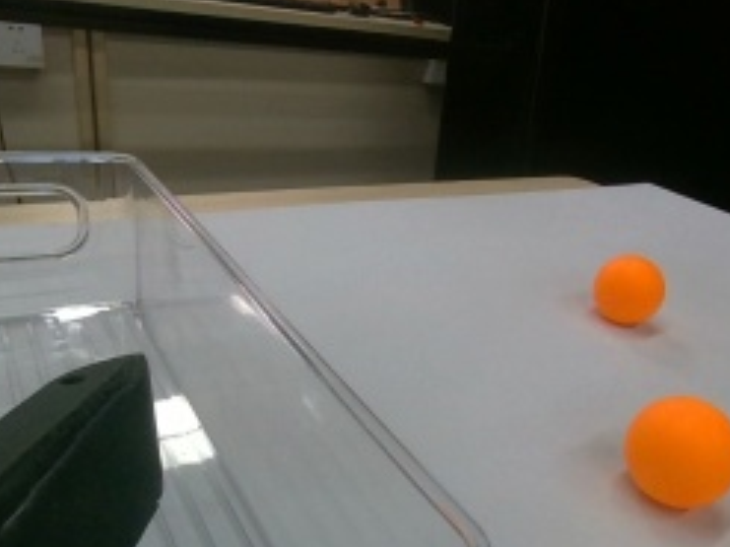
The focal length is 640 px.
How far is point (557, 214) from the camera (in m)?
0.545
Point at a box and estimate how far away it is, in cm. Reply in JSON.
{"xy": [13, 267], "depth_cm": 28.2}
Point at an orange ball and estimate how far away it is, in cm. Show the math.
Pixel: (681, 444)
Edges: (682, 397), (682, 507)
Span in the image = 507 - 397 = 110 px
Actual span ~ 3.7 cm
Distance from the camera = focal length * actual span / span in the image = 640 * 3.7 / 110 = 21.5 cm
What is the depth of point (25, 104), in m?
1.293
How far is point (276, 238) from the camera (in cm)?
40.4
